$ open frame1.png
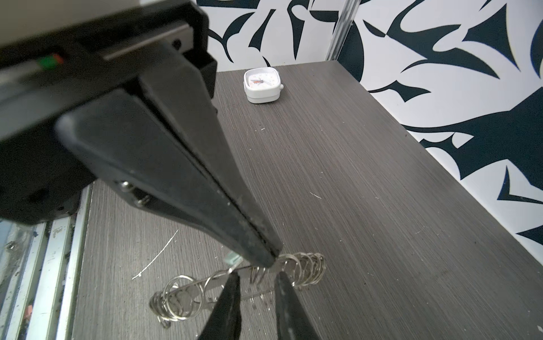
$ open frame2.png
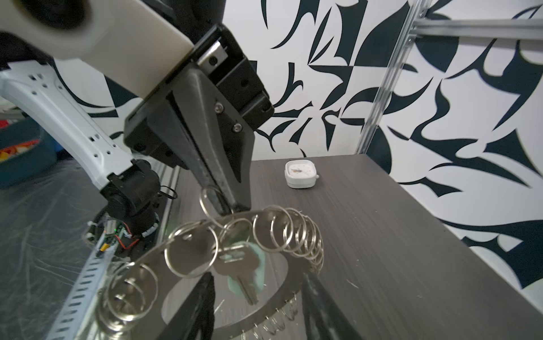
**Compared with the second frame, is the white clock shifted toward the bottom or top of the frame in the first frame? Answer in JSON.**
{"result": "top"}

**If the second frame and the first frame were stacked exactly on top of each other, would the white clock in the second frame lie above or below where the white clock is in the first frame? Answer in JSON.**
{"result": "below"}

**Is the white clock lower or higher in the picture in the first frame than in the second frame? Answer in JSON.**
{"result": "higher"}

